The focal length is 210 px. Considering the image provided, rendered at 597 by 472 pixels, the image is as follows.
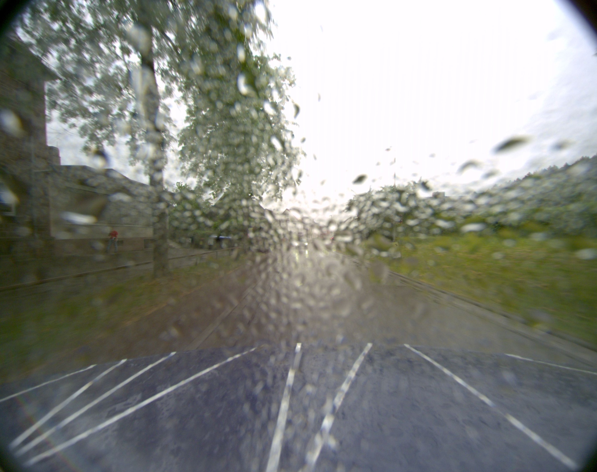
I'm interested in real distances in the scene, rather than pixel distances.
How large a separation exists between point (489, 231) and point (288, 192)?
16385 millimetres

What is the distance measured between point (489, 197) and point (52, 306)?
147 ft

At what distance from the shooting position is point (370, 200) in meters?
17.0

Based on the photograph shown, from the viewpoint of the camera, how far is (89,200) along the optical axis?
1304 centimetres

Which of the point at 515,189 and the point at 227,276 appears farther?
the point at 515,189

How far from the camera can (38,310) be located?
176 inches

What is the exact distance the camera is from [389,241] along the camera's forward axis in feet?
67.6

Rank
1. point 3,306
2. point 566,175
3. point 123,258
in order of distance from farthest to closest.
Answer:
point 566,175 → point 123,258 → point 3,306

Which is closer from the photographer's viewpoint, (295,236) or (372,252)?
(372,252)

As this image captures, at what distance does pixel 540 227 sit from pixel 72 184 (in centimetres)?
2756

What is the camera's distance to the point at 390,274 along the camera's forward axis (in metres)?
9.38

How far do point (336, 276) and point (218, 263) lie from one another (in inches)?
260

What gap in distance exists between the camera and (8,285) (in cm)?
647

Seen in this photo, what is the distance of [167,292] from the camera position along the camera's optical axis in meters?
5.68

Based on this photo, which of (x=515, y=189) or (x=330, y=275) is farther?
(x=515, y=189)

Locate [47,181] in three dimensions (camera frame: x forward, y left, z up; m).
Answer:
(10.90, 13.11, 2.92)

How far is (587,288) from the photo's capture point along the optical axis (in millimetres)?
4563

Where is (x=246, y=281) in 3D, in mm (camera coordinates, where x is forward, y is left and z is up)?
(8114, 2076, -1662)

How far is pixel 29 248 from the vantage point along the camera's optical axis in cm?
1006

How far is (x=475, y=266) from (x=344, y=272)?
4.89 metres

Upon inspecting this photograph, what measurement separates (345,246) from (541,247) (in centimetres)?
1799

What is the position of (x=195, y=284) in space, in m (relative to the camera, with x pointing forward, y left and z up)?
(6.96, 3.44, -1.51)

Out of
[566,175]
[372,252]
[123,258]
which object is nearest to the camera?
[123,258]
